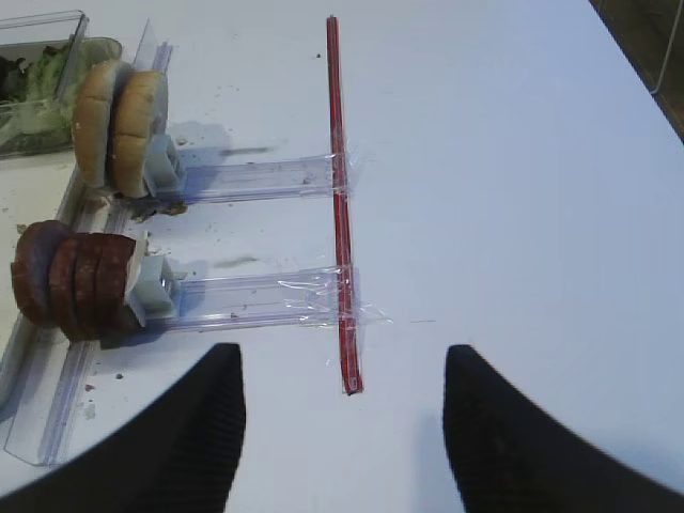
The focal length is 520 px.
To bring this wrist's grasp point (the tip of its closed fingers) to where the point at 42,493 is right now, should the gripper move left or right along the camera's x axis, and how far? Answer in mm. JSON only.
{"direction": "left", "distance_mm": 37}

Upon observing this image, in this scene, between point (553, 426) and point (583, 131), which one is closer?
point (553, 426)

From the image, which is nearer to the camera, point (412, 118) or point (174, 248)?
point (174, 248)

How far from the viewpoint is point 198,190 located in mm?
404

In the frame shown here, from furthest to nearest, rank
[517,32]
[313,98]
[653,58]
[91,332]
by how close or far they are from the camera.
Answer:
[653,58], [517,32], [313,98], [91,332]

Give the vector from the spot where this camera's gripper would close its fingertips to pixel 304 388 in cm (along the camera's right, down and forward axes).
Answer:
(-2.4, 5.4, 18.6)

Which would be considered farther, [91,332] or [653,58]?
[653,58]

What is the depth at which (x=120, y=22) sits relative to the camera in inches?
21.92

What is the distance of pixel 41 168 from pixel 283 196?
7.92 inches

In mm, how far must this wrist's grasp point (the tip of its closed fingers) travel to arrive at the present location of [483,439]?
37

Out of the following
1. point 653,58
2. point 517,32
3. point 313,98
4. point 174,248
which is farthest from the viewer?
point 653,58

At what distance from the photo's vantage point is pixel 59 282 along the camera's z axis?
28.4 cm

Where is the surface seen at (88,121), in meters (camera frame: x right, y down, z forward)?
(-0.157, -0.073, 0.322)

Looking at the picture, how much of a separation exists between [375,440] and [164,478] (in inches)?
9.09

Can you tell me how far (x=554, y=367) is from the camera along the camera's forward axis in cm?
30.6

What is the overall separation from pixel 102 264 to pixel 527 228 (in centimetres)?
27.6

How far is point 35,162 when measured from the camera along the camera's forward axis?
0.428 meters

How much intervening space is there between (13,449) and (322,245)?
216 millimetres

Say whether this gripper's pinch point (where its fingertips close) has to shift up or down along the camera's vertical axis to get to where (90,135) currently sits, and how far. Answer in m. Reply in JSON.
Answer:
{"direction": "up", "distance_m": 0.098}

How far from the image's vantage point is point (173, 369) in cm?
31.6

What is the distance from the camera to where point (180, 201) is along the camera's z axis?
1.307ft

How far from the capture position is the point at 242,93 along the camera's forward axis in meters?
0.477

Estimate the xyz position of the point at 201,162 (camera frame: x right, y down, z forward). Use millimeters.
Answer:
(-116, -63, 424)

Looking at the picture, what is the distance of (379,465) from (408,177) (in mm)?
212

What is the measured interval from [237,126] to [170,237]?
124 mm

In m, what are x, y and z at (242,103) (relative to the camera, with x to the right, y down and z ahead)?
(-0.092, -0.123, 0.468)

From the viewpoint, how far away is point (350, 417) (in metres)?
0.294
